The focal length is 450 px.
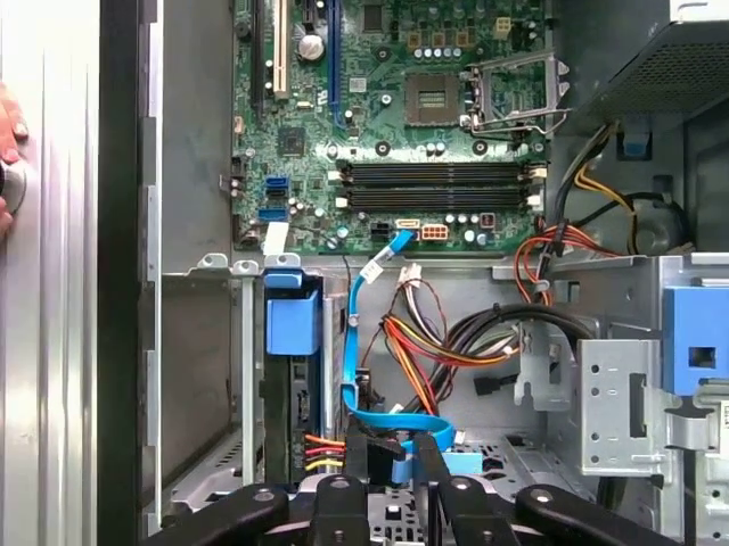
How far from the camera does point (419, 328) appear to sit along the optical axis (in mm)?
326

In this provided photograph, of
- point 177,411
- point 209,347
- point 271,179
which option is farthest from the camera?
point 271,179

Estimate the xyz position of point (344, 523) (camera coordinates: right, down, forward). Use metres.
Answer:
(-0.004, 0.049, 0.090)

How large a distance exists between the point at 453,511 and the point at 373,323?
26.2cm

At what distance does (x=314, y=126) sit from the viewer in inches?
13.93

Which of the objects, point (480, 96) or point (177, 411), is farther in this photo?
point (480, 96)

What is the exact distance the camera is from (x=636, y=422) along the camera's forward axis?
0.646 ft

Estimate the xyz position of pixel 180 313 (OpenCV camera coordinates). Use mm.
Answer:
(-114, 21, 277)

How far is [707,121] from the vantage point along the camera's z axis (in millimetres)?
319

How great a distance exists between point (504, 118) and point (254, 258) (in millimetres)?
218

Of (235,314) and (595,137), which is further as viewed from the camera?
(235,314)

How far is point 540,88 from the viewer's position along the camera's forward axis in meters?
0.341

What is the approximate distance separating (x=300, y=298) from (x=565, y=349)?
18.7 centimetres

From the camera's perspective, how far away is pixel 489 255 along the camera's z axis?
0.353 metres

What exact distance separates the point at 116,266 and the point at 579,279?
25.9cm

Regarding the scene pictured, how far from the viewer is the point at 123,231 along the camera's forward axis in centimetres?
20.2

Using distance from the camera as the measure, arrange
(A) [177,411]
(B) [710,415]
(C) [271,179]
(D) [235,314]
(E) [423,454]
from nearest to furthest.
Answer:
(E) [423,454]
(B) [710,415]
(A) [177,411]
(C) [271,179]
(D) [235,314]

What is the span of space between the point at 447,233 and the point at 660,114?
167 mm

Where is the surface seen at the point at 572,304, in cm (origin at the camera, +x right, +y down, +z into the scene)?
(13.5, 1.6, 29.2)

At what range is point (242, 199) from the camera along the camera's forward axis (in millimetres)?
355

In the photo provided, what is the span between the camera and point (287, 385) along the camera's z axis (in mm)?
216

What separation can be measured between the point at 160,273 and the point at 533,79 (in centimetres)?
30.1

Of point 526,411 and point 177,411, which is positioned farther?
point 526,411
